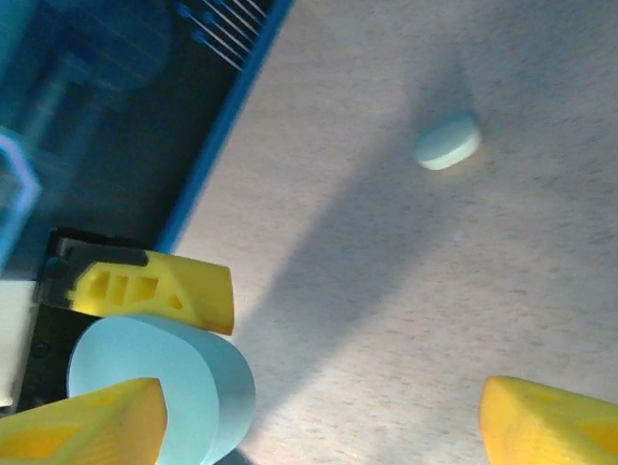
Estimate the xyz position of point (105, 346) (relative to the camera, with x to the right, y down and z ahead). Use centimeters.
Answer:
(-6.2, 3.5, 12.9)

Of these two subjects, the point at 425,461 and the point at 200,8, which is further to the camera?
the point at 200,8

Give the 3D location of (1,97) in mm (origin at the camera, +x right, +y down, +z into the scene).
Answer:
(-412, -181, 569)

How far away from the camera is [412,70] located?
47.1cm

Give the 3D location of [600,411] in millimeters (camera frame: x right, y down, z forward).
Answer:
(50, 31, 70)

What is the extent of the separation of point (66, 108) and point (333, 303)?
1.619 feet

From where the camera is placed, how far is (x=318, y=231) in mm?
478

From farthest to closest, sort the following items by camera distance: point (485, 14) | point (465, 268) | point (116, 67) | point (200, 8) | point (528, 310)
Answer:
point (200, 8)
point (116, 67)
point (485, 14)
point (465, 268)
point (528, 310)

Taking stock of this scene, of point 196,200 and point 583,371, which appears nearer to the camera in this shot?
point 583,371

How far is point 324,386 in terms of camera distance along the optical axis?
0.397 m

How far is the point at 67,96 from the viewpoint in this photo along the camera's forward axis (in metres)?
0.614

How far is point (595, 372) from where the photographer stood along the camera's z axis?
26.1 cm

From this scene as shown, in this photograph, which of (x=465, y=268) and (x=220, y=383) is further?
(x=465, y=268)

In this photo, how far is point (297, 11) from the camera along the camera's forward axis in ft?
2.297

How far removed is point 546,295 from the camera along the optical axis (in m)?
0.297

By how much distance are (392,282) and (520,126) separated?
0.174 meters

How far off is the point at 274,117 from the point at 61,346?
50.6 cm

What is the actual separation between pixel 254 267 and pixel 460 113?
30.0 cm

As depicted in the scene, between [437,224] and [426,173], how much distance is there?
0.057m

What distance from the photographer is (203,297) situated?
0.467 ft

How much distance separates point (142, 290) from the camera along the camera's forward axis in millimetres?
148

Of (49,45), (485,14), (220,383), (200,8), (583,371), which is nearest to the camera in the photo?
(220,383)

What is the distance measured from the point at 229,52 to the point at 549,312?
671 mm
